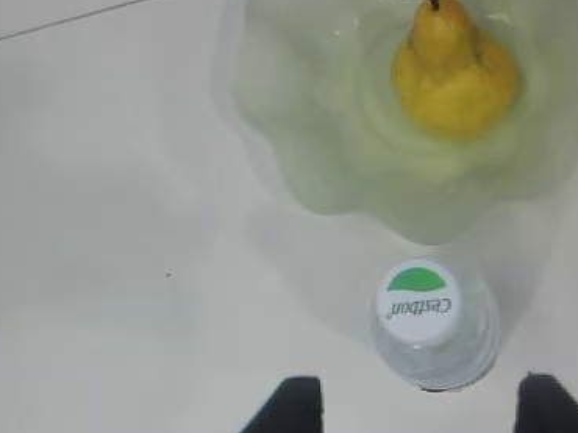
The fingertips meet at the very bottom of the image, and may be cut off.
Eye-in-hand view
By how much should the gripper move forward to bring its tips level with the yellow pear seen at <455, 78>? No need to be exact.
Answer: 32 centimetres along the approach axis.
What distance lies between the bottle cap seen at <417, 305> and the tips of the gripper? No need to be exact.
Answer: Estimated at 16 centimetres.
Which way should the end effector shift to line up with the yellow pear seen at <455, 78>, left or right?
Answer: Right, I think.
